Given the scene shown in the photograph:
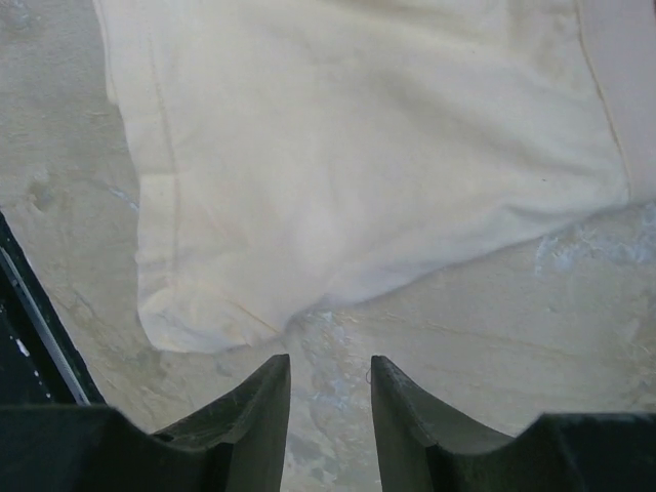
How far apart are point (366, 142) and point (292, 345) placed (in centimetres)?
10.6

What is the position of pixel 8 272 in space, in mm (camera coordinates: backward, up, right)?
(-223, -13, -160)

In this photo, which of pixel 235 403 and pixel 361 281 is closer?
pixel 235 403

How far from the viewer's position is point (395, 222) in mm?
186

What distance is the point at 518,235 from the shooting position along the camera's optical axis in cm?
18.4

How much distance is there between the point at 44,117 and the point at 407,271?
174 mm

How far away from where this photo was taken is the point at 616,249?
197 millimetres

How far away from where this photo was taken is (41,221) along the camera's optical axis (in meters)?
0.214

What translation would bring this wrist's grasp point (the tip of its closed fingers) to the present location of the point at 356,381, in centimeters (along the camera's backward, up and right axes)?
(-8.2, -3.2, 1.4)

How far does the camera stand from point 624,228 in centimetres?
19.4

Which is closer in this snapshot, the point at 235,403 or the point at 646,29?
the point at 235,403

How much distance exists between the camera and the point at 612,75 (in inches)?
6.83

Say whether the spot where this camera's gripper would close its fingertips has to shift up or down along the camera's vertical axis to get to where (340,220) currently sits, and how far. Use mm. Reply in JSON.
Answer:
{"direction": "up", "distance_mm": 49}

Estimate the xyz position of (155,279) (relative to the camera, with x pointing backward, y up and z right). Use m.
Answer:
(-0.198, -0.015, -0.076)

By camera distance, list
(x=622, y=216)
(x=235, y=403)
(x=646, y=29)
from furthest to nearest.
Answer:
(x=622, y=216), (x=646, y=29), (x=235, y=403)

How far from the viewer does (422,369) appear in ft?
0.732

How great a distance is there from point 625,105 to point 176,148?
0.187m

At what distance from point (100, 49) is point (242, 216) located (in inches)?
3.57

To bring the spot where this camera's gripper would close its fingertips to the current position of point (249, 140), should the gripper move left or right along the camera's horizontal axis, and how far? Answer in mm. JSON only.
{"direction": "left", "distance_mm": 34}

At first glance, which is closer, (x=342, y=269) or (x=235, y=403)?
(x=235, y=403)

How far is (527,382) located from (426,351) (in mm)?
54

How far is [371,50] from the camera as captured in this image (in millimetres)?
178

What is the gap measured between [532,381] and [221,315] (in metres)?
0.157

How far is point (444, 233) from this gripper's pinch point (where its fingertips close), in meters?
0.074

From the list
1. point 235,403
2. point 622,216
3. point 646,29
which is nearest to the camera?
point 235,403

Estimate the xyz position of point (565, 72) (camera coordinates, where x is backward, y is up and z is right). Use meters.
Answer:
(-0.176, 0.070, 0.095)

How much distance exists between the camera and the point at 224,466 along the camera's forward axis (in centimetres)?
6.4
